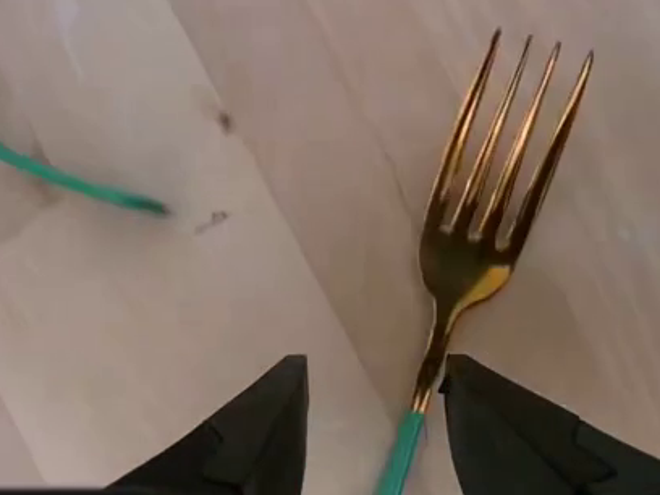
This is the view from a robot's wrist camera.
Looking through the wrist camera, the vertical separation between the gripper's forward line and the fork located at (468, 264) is 2.2 cm up.
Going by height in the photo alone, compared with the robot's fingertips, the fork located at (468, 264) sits higher.
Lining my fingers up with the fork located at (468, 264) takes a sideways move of 1.7 cm to the right.
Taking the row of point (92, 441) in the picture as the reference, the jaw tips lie above it.
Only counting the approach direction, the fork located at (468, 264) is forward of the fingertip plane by 0.9 cm.
